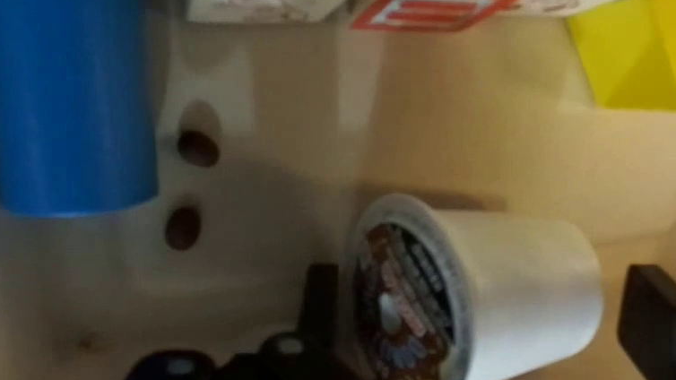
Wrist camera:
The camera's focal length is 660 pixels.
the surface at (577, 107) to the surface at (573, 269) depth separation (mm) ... 40
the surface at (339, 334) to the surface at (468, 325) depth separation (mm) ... 37
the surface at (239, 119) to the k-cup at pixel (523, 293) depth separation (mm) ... 24
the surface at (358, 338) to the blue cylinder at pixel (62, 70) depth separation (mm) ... 31
